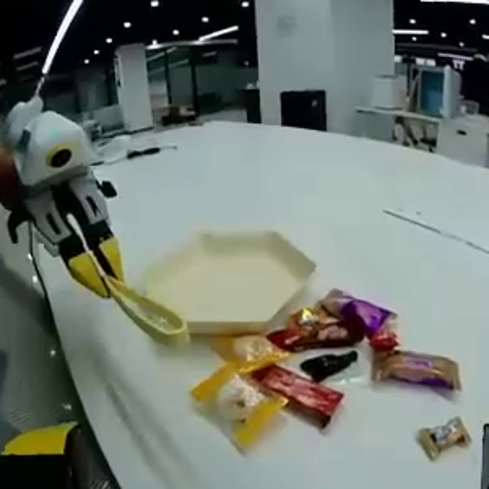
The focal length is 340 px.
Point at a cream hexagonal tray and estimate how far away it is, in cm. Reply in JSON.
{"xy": [228, 281], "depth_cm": 44.1}
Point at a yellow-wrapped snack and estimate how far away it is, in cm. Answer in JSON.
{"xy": [246, 406], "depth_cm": 26.3}
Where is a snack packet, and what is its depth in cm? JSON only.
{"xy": [393, 366], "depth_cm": 29.5}
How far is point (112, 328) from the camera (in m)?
0.374
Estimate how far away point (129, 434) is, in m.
0.256
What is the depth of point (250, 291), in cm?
42.2
